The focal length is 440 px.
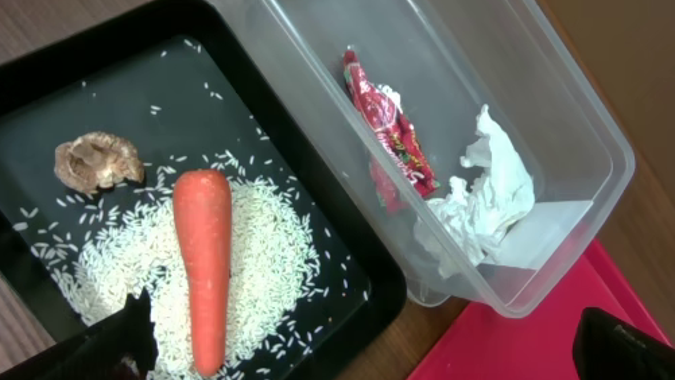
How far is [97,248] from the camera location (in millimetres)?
289

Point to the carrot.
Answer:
(204,262)

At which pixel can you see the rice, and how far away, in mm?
(264, 248), 325 mm

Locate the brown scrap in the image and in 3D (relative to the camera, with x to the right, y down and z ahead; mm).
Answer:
(94, 162), at (-150, -17, 280)

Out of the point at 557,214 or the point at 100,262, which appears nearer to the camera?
the point at 100,262

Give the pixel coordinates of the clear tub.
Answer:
[567, 134]

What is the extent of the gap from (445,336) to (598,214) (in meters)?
0.155

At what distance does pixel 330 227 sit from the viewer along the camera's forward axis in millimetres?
344

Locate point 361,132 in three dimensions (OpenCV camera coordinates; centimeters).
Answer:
(1.5, -3.4, 25.6)

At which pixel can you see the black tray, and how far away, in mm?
[15,80], 268 mm

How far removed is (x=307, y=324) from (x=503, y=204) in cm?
17.3

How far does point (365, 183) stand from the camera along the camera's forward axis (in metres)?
0.340

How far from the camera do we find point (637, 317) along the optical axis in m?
0.431

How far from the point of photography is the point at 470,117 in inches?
15.94

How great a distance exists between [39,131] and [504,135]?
332 millimetres

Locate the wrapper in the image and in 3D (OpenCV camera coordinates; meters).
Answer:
(392, 134), at (0.046, -0.046, 0.359)

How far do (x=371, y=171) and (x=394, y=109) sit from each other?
69 millimetres

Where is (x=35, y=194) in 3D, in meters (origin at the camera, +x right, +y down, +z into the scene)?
(-0.187, 0.003, 0.283)

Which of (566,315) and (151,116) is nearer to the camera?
(151,116)

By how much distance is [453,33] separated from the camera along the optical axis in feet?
1.288

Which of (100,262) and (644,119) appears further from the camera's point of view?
(644,119)

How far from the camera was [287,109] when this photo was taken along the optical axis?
0.307 metres

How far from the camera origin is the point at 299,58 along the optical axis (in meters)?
0.262
